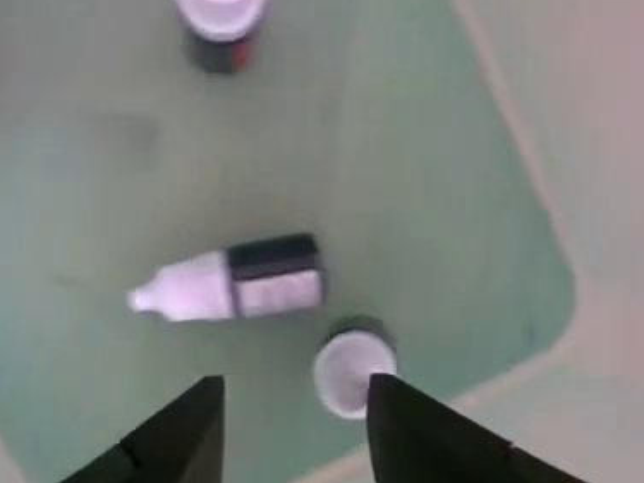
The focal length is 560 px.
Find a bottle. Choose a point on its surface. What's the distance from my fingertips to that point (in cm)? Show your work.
Where the fingertips would meet: at (301, 402), depth ≈ 11.0 cm
Bottle: at (258, 279), depth ≈ 13.5 cm
Ahead = object depth − fingertip depth = 13.5 − 11.0 = 2.5 cm
Right of the fingertips ≈ -0.8 cm
Down from the fingertips ≈ -2.5 cm
Distance = √(ahead² + right² + down²) = √(2.5² + (-0.8)² + (-2.5)²) = 3.6 cm
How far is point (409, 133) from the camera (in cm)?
14.9
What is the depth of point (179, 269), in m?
0.144
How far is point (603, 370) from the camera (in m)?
0.161
